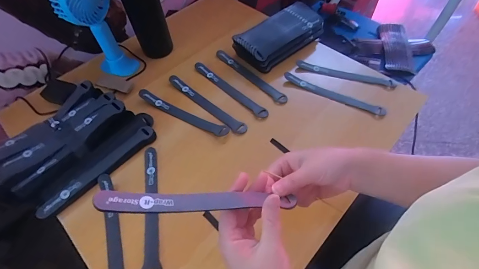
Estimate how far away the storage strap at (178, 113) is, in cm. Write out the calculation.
Edges: (138, 93), (227, 134)
Physical size ≈ 18.0 cm
Apparent size = √((227 − 138)² + (134 − 93)²) = 98 px
Focal length ≈ 270 px
Depth = focal length × physical size ÷ apparent size = 270 × 18.0 ÷ 98 = 49.6 cm
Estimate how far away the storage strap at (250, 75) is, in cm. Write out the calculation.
Edges: (216, 53), (286, 102)
Physical size ≈ 17.5 cm
Apparent size = √((286 − 216)² + (102 − 53)²) = 85 px
Depth = focal length × physical size ÷ apparent size = 270 × 17.5 ÷ 85 = 55.6 cm
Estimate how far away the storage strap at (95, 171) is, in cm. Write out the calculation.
Edges: (36, 216), (152, 128)
Physical size ≈ 23.4 cm
Apparent size = √((152 − 36)² + (216 − 128)²) = 146 px
Depth = focal length × physical size ÷ apparent size = 270 × 23.4 ÷ 146 = 43.3 cm
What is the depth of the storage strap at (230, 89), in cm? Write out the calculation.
Edges: (194, 65), (266, 117)
Physical size ≈ 17.4 cm
Apparent size = √((266 − 194)² + (117 − 65)²) = 89 px
Depth = focal length × physical size ÷ apparent size = 270 × 17.4 ÷ 89 = 52.8 cm
